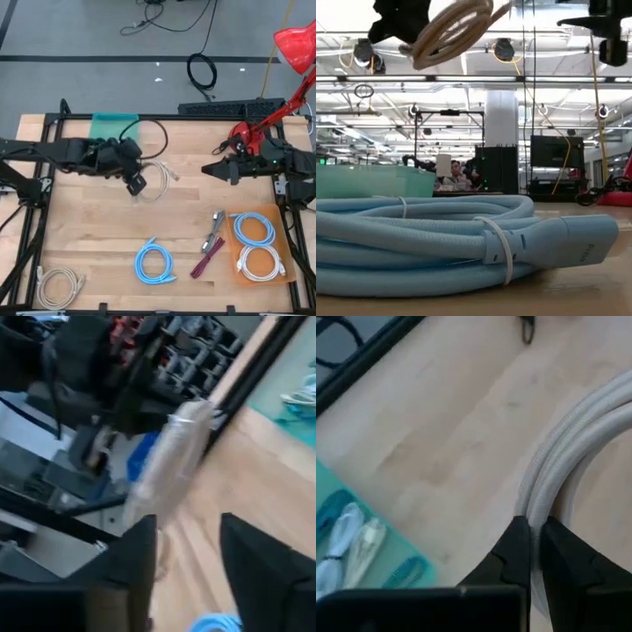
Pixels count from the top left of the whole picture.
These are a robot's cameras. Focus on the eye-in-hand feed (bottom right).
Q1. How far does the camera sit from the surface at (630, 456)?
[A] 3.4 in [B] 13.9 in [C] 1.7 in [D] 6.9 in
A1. B

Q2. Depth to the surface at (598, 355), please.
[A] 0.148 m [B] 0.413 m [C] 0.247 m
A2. B

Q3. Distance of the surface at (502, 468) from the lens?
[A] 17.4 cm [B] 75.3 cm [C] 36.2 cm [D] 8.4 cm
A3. C

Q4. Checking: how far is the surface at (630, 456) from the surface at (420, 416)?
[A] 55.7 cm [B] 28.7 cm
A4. B

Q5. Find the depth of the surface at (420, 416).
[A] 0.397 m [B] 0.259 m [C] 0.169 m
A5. A

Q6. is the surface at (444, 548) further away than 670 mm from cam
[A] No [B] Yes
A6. A

